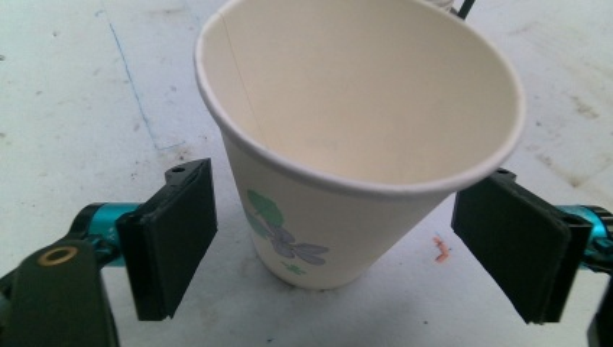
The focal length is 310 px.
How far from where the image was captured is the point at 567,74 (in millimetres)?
227

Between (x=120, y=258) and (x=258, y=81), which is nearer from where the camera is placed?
(x=120, y=258)

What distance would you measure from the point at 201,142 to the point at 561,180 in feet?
0.605

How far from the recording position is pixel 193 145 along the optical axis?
15.1 centimetres

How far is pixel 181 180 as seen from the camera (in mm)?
81

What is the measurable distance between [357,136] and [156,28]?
0.573ft

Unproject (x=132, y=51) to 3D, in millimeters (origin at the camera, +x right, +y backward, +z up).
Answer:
(-107, -192, 75)

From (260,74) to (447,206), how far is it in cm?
10.4

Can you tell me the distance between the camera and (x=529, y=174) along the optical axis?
16.2cm

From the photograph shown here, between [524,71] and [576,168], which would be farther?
[524,71]

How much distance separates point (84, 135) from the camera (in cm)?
14.8

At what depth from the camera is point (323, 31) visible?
95mm

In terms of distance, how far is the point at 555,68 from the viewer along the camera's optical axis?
9.05 inches

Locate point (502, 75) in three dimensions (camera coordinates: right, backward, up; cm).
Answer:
(4.7, -7.3, 2.3)

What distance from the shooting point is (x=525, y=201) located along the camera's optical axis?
7.1cm

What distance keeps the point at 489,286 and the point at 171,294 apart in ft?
0.380

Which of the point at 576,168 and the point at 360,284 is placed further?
the point at 576,168
